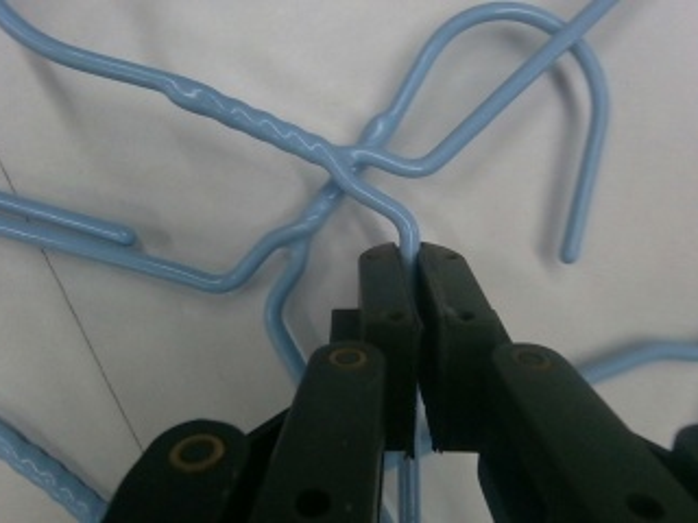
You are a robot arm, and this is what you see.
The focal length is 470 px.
> Let me check the distance from the surface at (467, 88) to the surface at (531, 205). [inches] Just the number.
1.4
> Estimate the distance from the camera to the surface at (590, 219). [inches] Just the number.
4.8
> How far from the camera would you say the surface at (638, 201) is in inches? Just the number.
4.8
